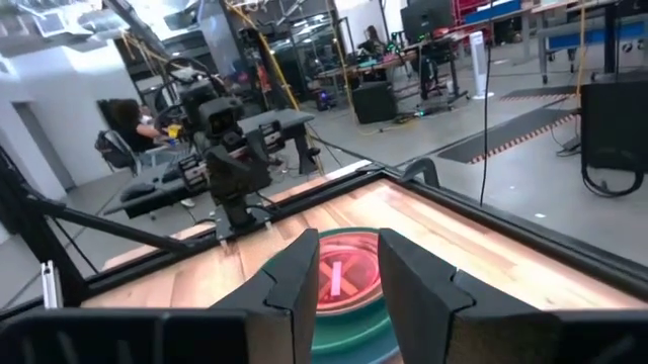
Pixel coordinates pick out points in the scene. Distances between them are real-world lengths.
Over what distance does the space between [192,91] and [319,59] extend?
16.046ft

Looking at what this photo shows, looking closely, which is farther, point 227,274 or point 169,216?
point 169,216

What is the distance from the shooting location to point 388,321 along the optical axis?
1.163 feet

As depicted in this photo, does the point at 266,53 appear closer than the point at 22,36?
Yes

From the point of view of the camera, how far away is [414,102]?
4.419 meters

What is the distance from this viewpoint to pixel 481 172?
2.383 meters

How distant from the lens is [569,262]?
15.85 inches

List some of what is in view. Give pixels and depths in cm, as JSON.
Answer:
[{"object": "seated person", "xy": [127, 121], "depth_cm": 338.8}]

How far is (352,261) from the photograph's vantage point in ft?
1.605

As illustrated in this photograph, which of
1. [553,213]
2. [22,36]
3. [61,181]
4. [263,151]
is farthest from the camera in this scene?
[61,181]

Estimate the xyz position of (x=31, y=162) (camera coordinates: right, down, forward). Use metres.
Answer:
(-4.037, -0.299, 4.526)

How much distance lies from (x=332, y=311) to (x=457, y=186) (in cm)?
213.0

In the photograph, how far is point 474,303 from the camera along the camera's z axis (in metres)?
0.060

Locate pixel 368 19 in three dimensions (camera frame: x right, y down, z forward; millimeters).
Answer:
(689, -2426, 4821)

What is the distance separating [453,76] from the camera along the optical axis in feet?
13.534

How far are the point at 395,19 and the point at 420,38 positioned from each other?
1.061 metres

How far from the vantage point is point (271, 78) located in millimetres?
1399

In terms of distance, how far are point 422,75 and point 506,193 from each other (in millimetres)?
2579
